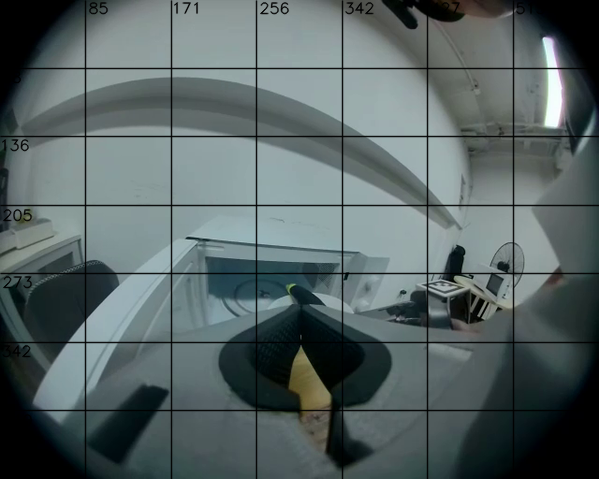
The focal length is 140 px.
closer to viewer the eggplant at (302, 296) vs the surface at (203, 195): the eggplant at (302, 296)
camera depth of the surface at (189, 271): 17.0 centimetres
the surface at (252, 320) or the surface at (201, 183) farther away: the surface at (201, 183)
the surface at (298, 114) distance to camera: 50.3 centimetres
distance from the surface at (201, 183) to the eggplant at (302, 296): 60.2 centimetres
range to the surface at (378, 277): 33.1 centimetres
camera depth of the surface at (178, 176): 45.9 centimetres
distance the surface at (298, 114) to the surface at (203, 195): 54.3 centimetres
